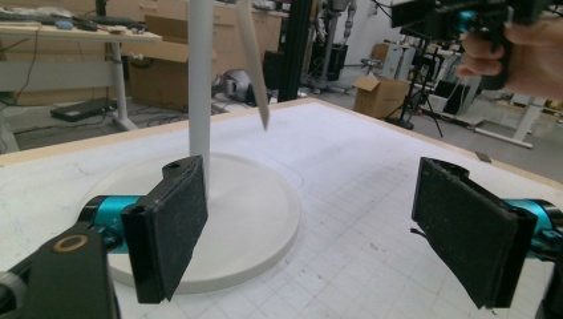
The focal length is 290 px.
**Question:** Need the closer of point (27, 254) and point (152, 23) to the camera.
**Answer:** point (27, 254)

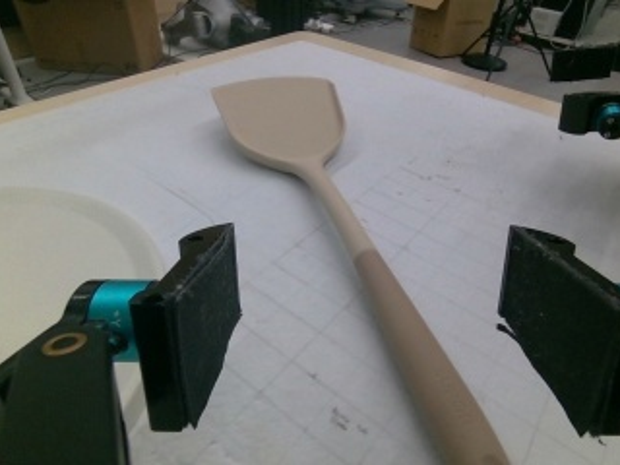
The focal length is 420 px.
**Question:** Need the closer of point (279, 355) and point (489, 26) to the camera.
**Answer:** point (279, 355)

